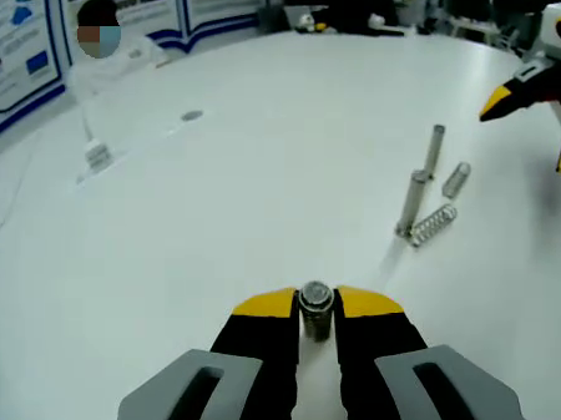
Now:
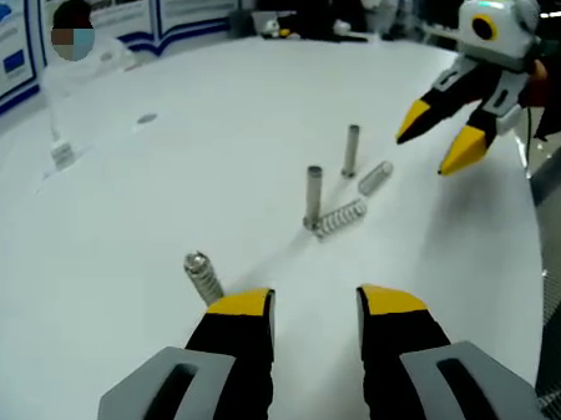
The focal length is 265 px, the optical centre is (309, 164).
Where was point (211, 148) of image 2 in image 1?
[272, 147]
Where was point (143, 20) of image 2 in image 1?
[171, 17]
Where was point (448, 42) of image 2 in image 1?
[477, 35]
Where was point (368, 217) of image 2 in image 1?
[456, 221]
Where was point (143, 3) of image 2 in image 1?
[169, 0]
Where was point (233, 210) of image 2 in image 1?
[314, 218]
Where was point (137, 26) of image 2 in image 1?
[165, 24]
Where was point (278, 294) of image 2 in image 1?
hidden
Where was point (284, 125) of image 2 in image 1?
[348, 121]
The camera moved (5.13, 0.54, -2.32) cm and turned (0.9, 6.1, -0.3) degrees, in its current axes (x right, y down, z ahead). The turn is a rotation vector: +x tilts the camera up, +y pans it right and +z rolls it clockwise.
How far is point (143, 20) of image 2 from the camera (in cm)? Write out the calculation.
Match in image 1: (171, 17)
Lens distortion: too large to triangulate
Depth ≈ 157.5 cm
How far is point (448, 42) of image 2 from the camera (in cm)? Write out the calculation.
Match in image 1: (477, 35)
Lens distortion: too large to triangulate
Depth ≈ 429.0 cm
